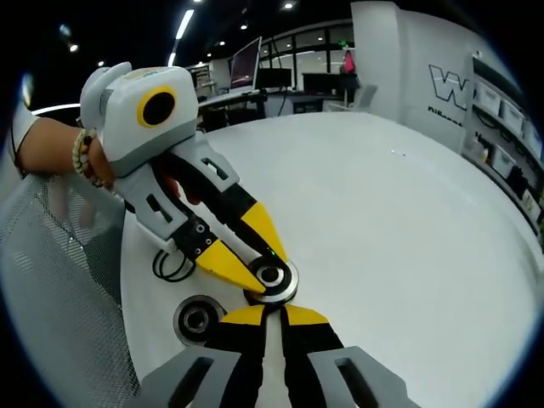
> How far into the scene is the point at (x=325, y=148), counting from the camera?
Options: 18 cm | 36 cm | 70 cm
36 cm
> How far into the scene is the point at (x=187, y=146), counting from the camera?
Options: 22 cm | 7 cm | 12 cm | 38 cm
12 cm
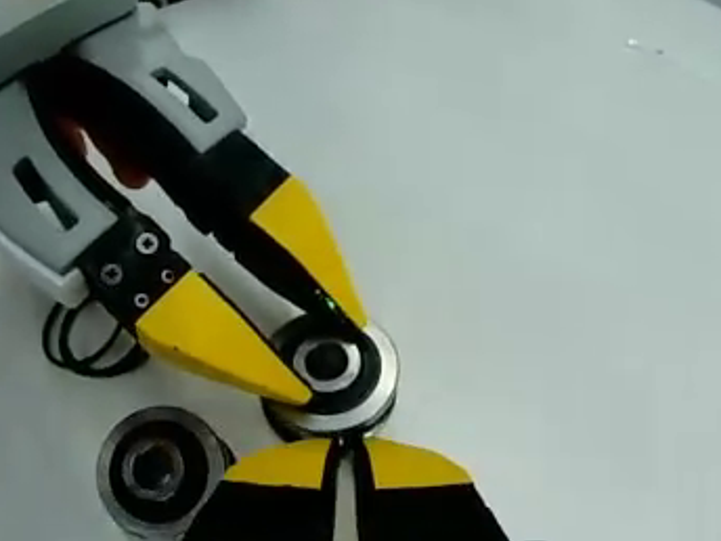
> How far into the scene is the point at (x=585, y=152), counting from the camera?
Options: 36 cm | 22 cm | 9 cm | 14 cm
22 cm
> How far into the scene is the point at (x=346, y=237), counting from the camera?
Options: 12 cm | 46 cm | 29 cm | 19 cm
19 cm
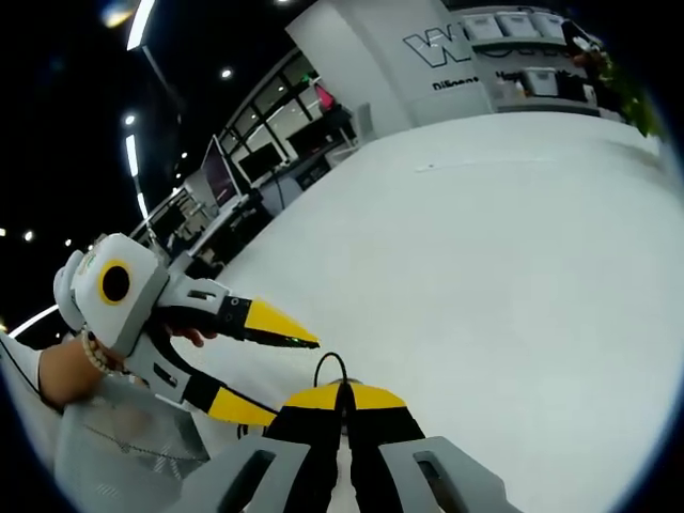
> How far into the scene is the point at (x=421, y=122), counting from the camera?
Options: 97 cm | 322 cm | 177 cm | 586 cm
97 cm
> How far into the scene is the point at (x=452, y=200), counting from the camera?
Options: 28 cm | 60 cm
28 cm
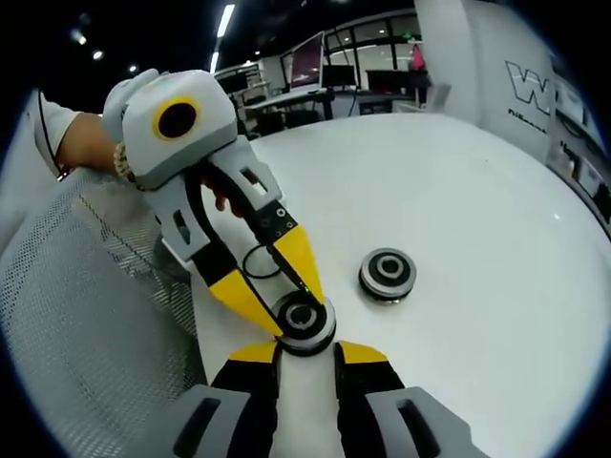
> How far into the scene is the point at (x=238, y=339), counting from the camera?
Options: 28 cm | 13 cm
13 cm
> How far into the scene is the point at (x=334, y=242), counting from the camera?
Options: 11 cm | 19 cm
19 cm
